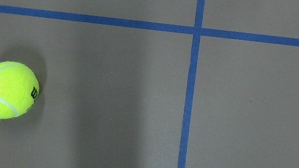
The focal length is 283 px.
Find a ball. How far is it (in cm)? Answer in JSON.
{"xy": [6, 89], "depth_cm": 31.6}
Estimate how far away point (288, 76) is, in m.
0.374
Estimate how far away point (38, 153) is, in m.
0.379
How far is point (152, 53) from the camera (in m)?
0.376
